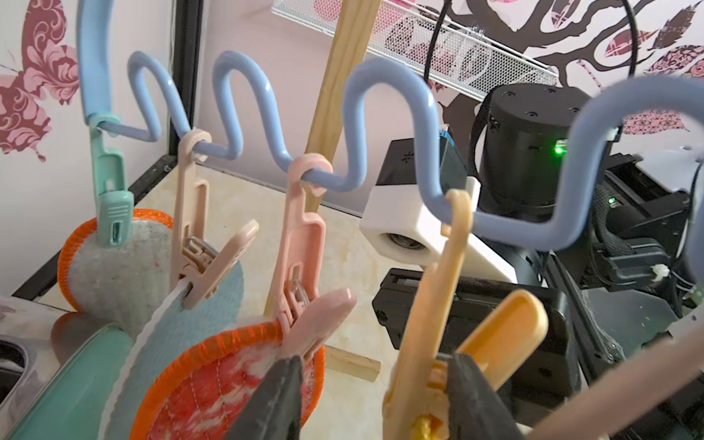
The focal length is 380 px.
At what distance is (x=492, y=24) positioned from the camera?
0.561 meters

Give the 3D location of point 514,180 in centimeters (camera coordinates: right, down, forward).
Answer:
(10.2, -2.4, 23.0)

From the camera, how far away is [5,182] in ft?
1.310

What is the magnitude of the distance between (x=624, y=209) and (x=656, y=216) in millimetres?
18

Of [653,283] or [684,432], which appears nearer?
[653,283]

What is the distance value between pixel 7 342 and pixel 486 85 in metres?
0.634

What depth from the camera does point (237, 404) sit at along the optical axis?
0.153 m

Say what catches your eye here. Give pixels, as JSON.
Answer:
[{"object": "yellowish clothespin", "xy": [432, 310]}, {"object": "teal clothespin", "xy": [113, 203]}, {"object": "pale blue-grey insole", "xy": [198, 326]}, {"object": "red-white insole", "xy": [226, 403]}]

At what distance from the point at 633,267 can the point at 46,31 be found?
556 mm

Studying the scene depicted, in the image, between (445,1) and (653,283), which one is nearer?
(653,283)

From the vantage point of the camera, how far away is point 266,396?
87 mm

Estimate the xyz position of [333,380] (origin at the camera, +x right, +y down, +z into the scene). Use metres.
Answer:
(-0.019, 0.171, 0.473)

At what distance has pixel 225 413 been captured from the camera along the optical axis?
151mm

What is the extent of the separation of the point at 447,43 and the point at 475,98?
107 mm

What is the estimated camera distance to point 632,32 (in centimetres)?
52.6

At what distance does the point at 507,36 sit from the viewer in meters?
0.569

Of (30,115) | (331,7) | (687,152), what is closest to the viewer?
(687,152)

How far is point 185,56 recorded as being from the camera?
63.5 centimetres
